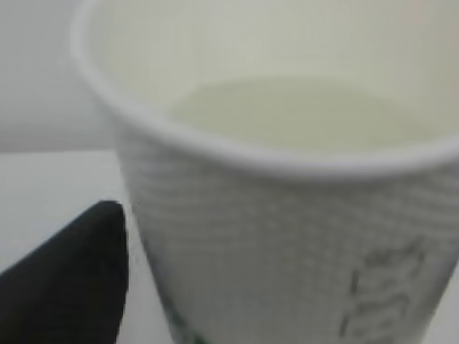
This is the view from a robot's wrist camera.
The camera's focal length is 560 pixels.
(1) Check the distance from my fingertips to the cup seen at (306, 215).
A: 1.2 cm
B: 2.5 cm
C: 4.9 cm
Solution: C
